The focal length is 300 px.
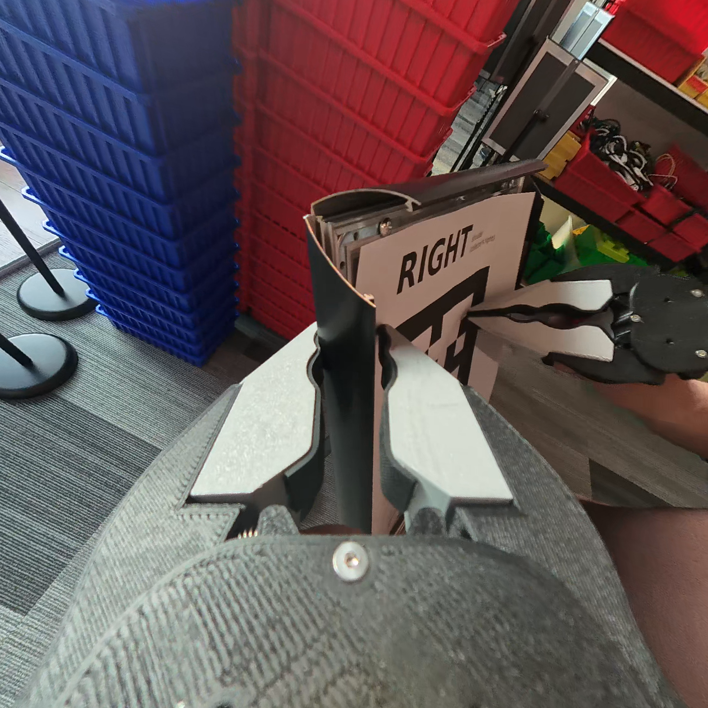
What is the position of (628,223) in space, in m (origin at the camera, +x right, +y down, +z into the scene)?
(1.490, -0.706, 1.610)

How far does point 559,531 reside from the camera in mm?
58

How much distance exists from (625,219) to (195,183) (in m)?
2.08

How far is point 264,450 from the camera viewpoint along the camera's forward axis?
73 millimetres

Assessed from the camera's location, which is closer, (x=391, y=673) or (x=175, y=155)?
(x=391, y=673)

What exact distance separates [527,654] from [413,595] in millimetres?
16

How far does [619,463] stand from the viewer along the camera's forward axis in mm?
1684

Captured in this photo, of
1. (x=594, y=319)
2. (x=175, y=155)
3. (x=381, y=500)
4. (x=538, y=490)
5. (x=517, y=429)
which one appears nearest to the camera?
(x=538, y=490)

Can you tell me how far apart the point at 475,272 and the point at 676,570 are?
0.841ft

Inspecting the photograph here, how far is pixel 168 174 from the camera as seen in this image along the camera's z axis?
0.56m

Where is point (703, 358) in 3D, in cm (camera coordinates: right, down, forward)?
(23.4, 0.3, 19.9)

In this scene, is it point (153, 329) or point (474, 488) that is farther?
point (153, 329)

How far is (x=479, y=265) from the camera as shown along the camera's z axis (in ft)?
0.72

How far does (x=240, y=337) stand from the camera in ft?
4.34

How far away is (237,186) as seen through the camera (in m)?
0.87

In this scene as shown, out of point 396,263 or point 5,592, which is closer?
point 396,263

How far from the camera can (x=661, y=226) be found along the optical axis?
5.100 feet

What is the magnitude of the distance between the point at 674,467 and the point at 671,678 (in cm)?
247.3

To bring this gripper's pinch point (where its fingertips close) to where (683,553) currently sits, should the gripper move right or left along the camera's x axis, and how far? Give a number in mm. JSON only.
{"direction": "right", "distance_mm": 242}

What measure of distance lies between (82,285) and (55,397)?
1.503ft

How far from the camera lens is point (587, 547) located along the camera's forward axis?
0.06m

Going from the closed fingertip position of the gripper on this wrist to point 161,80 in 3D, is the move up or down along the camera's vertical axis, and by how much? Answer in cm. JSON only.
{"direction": "up", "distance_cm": 40.8}

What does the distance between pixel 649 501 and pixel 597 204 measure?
64.41 inches

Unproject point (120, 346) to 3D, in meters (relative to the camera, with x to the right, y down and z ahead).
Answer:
(-0.899, -0.030, 1.142)

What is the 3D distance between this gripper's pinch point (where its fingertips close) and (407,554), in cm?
11.3

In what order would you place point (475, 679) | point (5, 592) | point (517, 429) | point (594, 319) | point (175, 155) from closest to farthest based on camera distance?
1. point (475, 679)
2. point (594, 319)
3. point (175, 155)
4. point (5, 592)
5. point (517, 429)

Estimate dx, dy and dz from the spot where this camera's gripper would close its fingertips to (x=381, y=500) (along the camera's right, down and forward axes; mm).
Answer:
(18, 112, 45)
